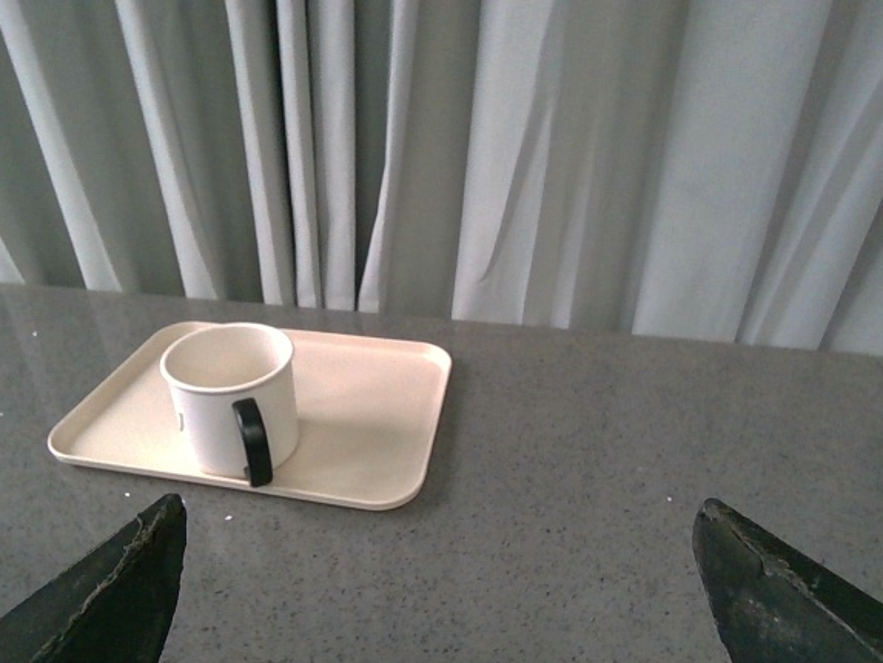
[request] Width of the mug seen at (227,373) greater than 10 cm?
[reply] No.
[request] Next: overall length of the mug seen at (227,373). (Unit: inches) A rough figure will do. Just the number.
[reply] 5
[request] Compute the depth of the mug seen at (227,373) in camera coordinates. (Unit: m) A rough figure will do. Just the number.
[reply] 0.49
